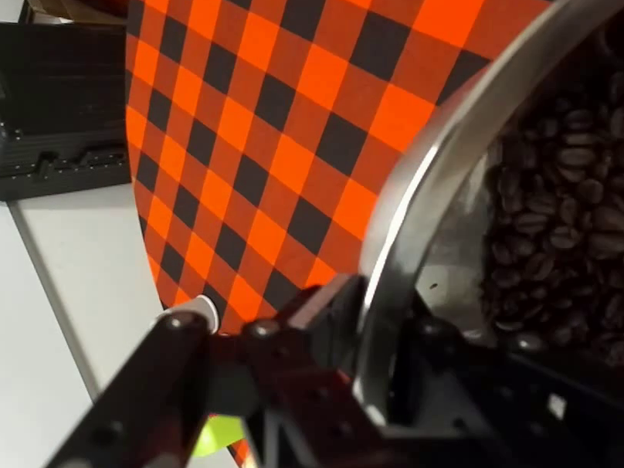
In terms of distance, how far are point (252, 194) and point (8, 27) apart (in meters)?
1.457

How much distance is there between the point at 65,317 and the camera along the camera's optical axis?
4.997 feet

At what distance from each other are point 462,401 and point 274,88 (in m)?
0.444

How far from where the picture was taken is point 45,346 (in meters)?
1.435

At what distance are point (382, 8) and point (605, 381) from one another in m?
0.366

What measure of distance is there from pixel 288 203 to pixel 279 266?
0.066m

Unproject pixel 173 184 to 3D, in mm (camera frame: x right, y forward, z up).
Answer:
(-164, 657, 58)

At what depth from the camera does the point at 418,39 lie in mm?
412

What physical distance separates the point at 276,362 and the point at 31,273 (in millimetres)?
1611

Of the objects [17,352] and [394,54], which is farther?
[17,352]

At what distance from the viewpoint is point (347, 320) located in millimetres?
148

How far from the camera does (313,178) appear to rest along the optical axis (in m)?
0.504

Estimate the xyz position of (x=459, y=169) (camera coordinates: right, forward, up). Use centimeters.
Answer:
(3.4, 13.9, 1.5)

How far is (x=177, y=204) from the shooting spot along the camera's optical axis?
2.163 ft

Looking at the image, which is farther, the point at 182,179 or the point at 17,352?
the point at 17,352

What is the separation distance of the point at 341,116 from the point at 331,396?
0.394m

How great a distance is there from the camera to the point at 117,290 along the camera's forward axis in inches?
65.95

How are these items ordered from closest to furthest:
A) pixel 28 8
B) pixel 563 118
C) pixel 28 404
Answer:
pixel 563 118 → pixel 28 404 → pixel 28 8

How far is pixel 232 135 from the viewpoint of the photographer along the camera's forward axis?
568 mm

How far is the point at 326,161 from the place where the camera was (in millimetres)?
491

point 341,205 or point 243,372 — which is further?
point 341,205

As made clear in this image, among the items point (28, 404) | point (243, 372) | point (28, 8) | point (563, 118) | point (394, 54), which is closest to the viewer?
point (243, 372)

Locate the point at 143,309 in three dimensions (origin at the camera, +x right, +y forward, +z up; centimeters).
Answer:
(-52.1, 170.3, -23.3)
